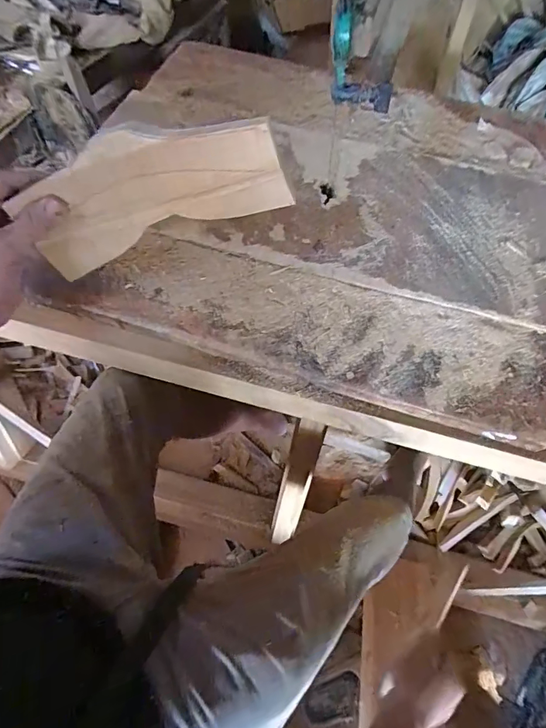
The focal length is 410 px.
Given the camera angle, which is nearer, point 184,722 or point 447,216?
point 184,722

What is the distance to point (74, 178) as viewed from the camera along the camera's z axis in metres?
0.364

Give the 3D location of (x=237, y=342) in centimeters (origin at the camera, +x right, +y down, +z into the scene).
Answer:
(-3.5, -2.3, 43.0)

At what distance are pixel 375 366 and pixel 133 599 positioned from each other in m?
0.386

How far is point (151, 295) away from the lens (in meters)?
0.456

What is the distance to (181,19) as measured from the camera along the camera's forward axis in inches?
42.48

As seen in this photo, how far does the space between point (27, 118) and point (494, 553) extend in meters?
1.379

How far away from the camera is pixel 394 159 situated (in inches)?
21.17

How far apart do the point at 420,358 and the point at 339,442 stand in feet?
2.427

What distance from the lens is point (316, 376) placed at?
419mm

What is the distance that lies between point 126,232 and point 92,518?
376 millimetres

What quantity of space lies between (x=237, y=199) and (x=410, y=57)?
1.018 m

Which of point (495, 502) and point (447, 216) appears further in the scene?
point (495, 502)

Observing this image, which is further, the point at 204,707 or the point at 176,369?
the point at 176,369

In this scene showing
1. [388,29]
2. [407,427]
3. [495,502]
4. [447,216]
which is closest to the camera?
[447,216]

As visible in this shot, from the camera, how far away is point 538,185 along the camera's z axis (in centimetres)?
50.7

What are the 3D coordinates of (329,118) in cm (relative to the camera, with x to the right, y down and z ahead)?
(8.1, -34.4, 57.1)

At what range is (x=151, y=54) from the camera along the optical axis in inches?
36.27

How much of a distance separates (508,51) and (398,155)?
4.241ft

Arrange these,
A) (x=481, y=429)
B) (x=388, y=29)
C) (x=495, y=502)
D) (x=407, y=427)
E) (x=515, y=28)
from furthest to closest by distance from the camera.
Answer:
(x=515, y=28)
(x=495, y=502)
(x=388, y=29)
(x=407, y=427)
(x=481, y=429)

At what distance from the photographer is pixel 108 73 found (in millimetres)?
903

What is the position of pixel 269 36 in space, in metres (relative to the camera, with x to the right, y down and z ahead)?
(-0.005, -1.084, 1.366)

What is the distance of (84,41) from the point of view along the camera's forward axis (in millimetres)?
863
